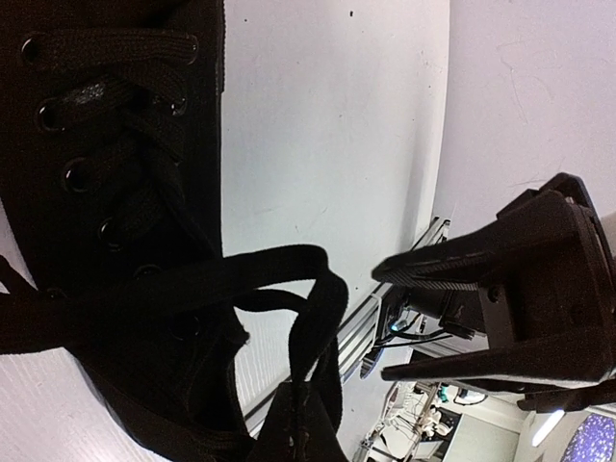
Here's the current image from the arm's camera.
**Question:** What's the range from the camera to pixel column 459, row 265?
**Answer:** 0.099 m

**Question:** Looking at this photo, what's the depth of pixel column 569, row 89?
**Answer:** 0.378 m

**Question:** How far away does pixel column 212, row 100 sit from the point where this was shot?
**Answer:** 0.106 m

